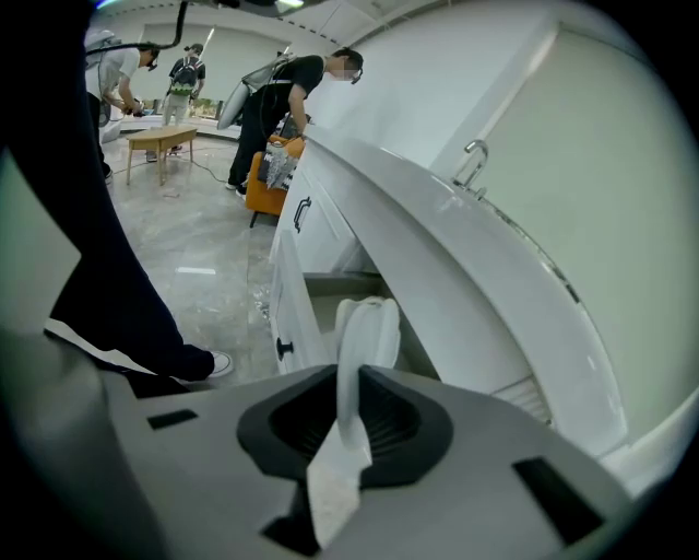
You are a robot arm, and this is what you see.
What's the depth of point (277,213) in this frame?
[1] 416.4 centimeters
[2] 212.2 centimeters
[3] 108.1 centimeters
[3]
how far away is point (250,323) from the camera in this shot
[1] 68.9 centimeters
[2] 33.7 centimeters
[1]
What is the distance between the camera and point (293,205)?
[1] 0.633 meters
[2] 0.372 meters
[1]
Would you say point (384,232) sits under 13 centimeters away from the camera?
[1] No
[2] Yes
[1]
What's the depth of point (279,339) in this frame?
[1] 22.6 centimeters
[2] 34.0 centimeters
[1]
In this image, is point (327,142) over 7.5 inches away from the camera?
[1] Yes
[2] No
[1]
